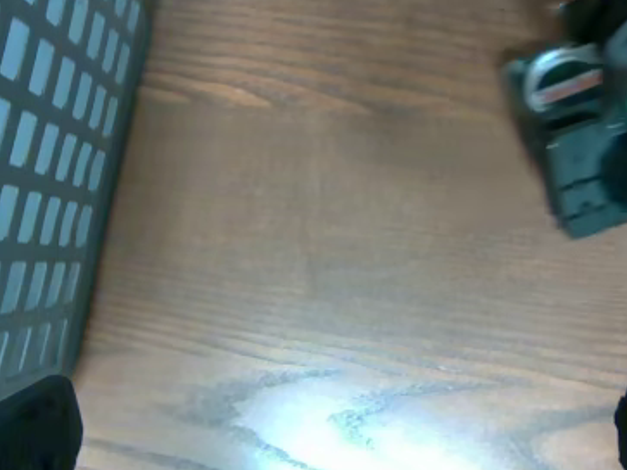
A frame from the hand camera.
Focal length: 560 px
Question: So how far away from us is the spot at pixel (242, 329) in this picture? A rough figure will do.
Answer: 16 in

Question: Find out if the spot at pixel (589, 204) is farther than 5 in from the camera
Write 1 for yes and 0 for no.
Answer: 1

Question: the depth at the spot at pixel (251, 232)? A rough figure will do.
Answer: 16 in

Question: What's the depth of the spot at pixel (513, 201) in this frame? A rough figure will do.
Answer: 15 in

